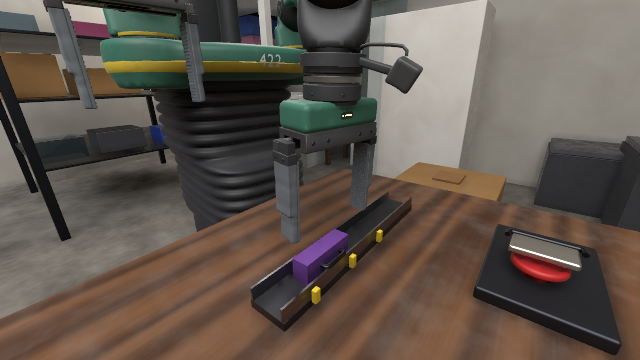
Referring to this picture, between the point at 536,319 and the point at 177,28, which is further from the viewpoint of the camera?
the point at 177,28

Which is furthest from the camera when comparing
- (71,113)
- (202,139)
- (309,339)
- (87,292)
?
(71,113)

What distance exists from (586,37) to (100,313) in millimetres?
3039

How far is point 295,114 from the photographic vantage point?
0.26m

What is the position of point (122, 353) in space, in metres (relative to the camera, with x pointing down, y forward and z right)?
(0.154, 0.238, -0.175)

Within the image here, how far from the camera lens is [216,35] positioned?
31.24 inches

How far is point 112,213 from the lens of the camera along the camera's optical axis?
207.9cm

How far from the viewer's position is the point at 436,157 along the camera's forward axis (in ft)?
7.71

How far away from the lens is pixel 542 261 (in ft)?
0.96

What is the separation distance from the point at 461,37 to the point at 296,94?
1339 mm

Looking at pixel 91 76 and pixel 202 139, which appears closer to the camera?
pixel 202 139

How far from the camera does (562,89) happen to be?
2.15 meters

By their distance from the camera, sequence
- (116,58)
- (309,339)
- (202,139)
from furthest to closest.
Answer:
(202,139) → (116,58) → (309,339)

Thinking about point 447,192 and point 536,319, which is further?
point 447,192

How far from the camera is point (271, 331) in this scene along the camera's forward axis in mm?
256

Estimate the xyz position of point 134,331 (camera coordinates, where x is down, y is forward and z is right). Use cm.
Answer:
(14.6, 25.8, -17.9)

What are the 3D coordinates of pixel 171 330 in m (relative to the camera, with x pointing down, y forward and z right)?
(0.145, 0.259, -0.143)

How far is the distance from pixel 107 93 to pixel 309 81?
2.40 metres

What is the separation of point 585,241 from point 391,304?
0.33m

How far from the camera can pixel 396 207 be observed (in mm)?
477

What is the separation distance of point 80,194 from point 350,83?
3.11 meters

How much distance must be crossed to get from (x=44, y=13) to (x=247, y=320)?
3948mm

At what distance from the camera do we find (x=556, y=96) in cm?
218.5
